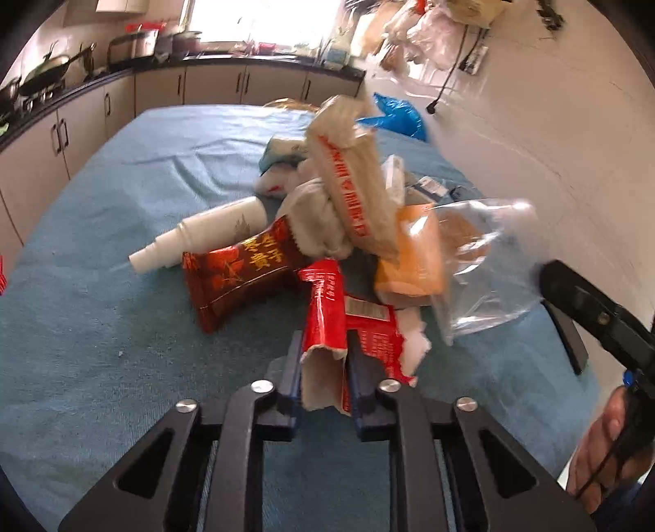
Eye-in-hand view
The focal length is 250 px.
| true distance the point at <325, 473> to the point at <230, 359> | 8 cm |
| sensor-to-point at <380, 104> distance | 87 cm |
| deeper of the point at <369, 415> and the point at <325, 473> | The point at <325, 473> |
